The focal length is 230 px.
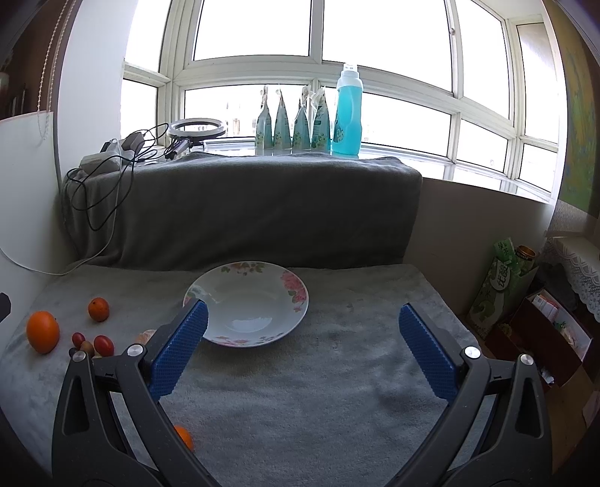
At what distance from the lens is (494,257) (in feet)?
1.66

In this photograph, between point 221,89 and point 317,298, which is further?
point 221,89

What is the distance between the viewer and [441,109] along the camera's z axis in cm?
103.7

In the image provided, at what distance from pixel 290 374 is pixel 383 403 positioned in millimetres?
112

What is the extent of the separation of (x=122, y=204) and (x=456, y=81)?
1.69 metres

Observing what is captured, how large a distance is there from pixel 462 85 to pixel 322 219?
1422 mm

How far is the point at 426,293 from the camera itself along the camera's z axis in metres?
0.36

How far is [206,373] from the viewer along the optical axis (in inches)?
8.71

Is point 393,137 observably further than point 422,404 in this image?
Yes

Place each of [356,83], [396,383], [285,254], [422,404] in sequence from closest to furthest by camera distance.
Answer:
[422,404]
[396,383]
[285,254]
[356,83]

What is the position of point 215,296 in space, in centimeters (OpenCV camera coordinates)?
(-13.5, 9.3, 33.5)

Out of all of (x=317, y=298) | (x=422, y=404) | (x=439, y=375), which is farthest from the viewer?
(x=317, y=298)

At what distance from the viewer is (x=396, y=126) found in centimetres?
111.8

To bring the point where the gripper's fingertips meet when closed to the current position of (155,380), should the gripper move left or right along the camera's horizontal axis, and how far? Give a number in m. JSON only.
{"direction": "left", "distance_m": 0.052}

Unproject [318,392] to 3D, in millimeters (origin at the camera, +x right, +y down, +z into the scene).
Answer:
(18, 171, 211)

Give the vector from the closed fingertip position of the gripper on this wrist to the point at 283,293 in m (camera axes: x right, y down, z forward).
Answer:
(-0.029, 0.051, 0.218)

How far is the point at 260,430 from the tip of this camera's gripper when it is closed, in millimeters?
161

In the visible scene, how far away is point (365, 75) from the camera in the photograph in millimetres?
926

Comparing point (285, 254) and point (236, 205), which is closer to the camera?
point (236, 205)

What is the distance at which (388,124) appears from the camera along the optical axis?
111.1cm

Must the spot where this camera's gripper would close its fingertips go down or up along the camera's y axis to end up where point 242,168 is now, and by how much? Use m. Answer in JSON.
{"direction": "up", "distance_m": 0.153}

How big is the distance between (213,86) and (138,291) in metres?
1.05

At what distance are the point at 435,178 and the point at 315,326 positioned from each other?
0.38 metres

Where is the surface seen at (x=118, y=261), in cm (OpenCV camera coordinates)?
(-42.1, 5.7, 40.7)

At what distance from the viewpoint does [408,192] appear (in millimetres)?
406

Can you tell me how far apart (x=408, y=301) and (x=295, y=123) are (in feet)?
2.10

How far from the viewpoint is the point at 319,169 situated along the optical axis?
1.264ft
